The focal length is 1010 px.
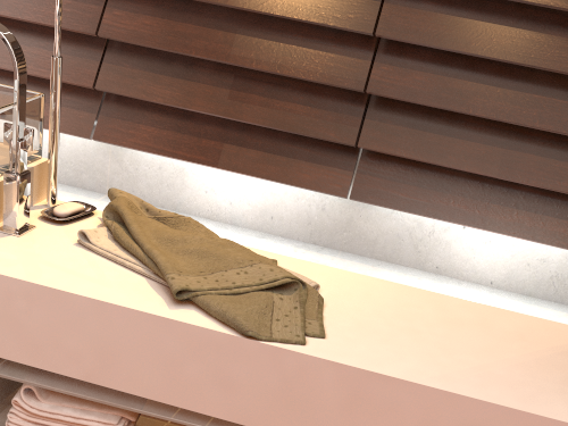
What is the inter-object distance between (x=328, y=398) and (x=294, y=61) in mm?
2100

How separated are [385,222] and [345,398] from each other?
2.21 m

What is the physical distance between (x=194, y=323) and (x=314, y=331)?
185mm

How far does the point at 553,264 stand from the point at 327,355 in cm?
221

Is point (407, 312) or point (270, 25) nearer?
point (407, 312)

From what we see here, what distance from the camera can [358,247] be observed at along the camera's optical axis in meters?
3.74

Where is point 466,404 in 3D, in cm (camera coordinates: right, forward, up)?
(26, 144, -28)

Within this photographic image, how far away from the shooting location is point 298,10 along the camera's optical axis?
133 inches

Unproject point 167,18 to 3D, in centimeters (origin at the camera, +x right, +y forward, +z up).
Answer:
(-40, 359, 67)

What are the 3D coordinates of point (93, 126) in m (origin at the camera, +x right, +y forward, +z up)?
(-0.69, 3.77, 0.31)

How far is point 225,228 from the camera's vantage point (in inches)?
151

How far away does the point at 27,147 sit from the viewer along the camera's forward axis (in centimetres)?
175

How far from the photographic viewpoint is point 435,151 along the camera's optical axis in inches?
133

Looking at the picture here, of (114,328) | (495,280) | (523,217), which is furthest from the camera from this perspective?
(495,280)

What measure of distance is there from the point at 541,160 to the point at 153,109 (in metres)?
1.40

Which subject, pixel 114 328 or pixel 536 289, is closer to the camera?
pixel 114 328

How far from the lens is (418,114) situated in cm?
342

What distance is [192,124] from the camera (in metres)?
3.69

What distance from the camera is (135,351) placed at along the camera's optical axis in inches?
62.7

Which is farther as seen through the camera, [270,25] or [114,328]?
[270,25]

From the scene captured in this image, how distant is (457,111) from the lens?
3310 mm

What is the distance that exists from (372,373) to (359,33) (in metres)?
2.13

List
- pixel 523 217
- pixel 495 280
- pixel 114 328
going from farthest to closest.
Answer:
pixel 495 280 > pixel 523 217 > pixel 114 328
